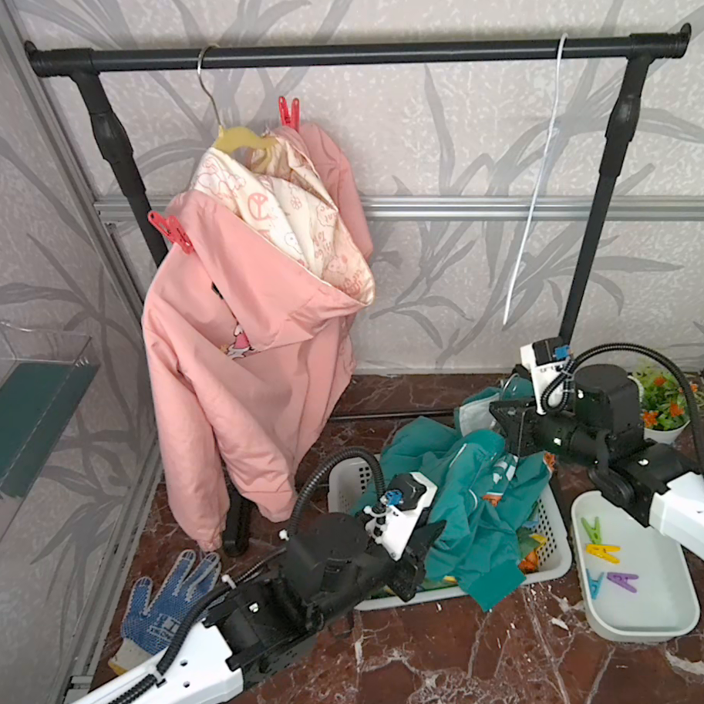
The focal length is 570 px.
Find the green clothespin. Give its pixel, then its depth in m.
(594, 531), 0.976 m
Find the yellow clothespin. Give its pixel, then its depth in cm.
(595, 549), 95.2 cm
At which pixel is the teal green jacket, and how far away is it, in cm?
(475, 479), 72.7 cm
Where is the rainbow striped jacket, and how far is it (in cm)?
(529, 543), 88.0 cm
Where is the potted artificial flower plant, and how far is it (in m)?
(666, 403), 0.983 m
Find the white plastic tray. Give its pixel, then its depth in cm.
(638, 584), 92.8 cm
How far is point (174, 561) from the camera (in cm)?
95.3
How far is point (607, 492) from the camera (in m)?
0.61
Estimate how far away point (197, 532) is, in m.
0.76
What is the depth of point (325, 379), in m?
0.96
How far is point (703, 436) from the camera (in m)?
1.13
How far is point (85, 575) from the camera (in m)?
0.97
